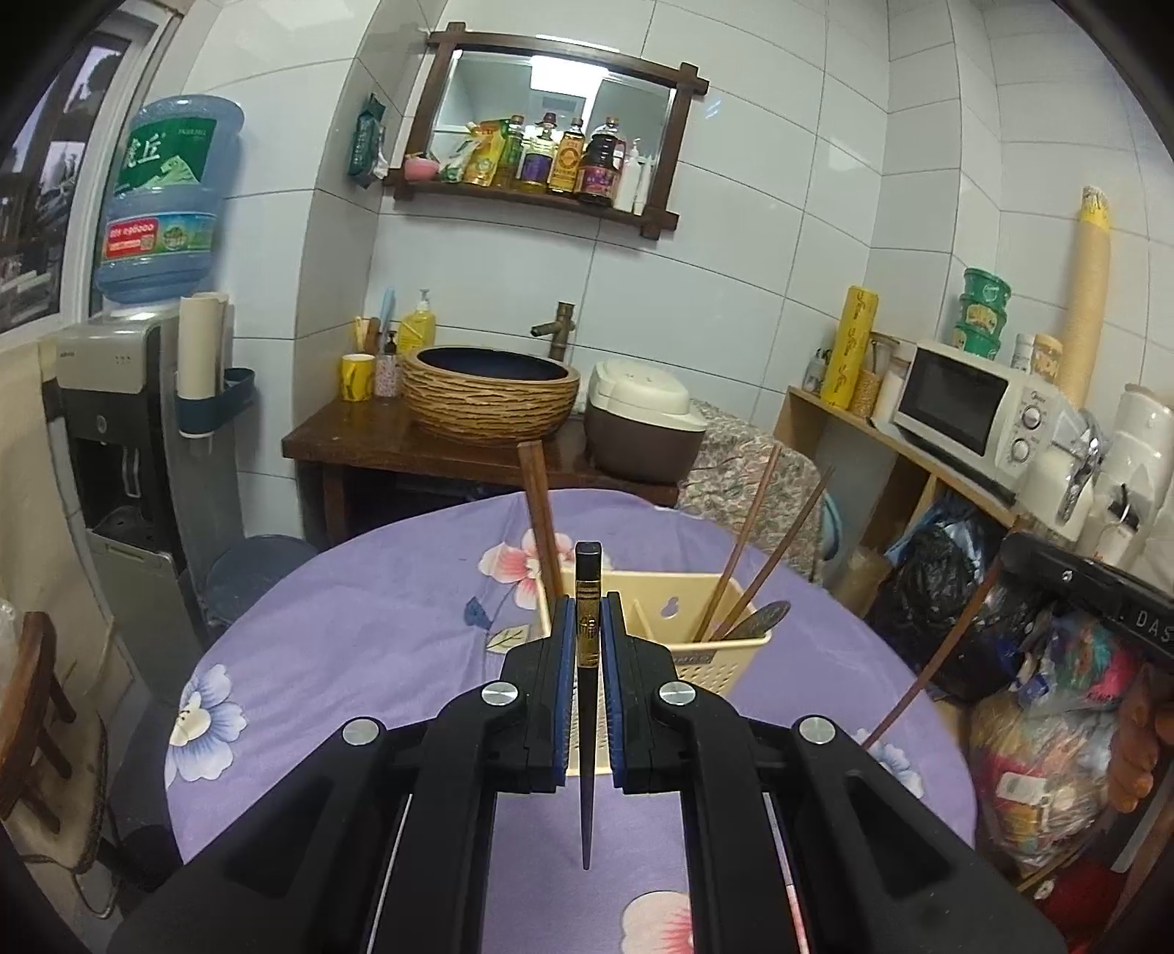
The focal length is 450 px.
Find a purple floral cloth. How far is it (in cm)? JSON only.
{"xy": [381, 627], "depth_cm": 38.5}
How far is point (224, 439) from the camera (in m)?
0.703
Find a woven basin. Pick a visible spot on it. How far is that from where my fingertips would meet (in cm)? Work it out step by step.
Where the fingertips would meet: at (587, 609), depth ≈ 13.1 cm
Woven basin: at (478, 395), depth ≈ 77.1 cm
Forward = object depth - fingertip depth = 77.1 - 13.1 = 64.0 cm
Right of the fingertips ≈ -19.4 cm
Down from the fingertips ≈ -20.6 cm
Distance = √(forward² + right² + down²) = √(64.0² + (-19.4)² + (-20.6)²) = 70.0 cm
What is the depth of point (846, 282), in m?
1.176
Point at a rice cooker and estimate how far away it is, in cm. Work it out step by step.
Location: (642, 422)
Edges: (585, 411), (703, 434)
Size in the image = √((703 - 585)² + (434 - 411)²) = 120 px
True size ≈ 22.4 cm
Distance = focal length × true size / size in the image = 450 × 22.4 / 120 = 84.0 cm
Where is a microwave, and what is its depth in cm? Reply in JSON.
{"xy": [952, 402], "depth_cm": 78.1}
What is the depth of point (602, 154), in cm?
85.9
